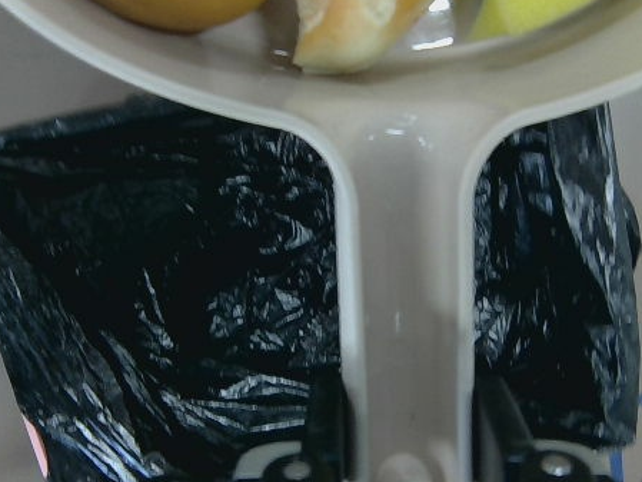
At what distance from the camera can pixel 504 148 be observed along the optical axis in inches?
13.51

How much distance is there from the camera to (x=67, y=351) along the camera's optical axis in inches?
13.42

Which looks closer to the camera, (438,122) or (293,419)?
(438,122)

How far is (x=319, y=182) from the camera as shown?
36.3cm

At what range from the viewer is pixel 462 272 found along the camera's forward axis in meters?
0.146

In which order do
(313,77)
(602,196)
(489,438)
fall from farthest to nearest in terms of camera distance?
(602,196), (313,77), (489,438)

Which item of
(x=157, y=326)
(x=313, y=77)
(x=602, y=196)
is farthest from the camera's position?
(x=157, y=326)

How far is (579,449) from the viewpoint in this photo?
0.114m

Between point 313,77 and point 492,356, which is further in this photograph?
point 492,356

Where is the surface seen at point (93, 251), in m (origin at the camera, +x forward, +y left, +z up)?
(0.352, 0.117, -0.005)

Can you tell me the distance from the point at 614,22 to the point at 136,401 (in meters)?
0.283

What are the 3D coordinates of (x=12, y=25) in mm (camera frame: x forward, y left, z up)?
(410, 183, 128)

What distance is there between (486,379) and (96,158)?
0.861 ft

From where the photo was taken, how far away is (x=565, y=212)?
1.108 feet

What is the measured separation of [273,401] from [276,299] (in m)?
0.055

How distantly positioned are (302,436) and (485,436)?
0.122ft

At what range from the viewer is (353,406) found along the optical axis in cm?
15.0

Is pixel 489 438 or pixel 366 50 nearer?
pixel 489 438

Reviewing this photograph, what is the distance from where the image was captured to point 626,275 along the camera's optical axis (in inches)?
13.70

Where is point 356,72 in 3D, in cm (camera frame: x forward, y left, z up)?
(19.8, -1.1, 5.0)

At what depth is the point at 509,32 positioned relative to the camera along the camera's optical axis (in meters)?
0.187

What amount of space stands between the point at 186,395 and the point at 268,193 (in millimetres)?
116

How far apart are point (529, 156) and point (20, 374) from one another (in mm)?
278
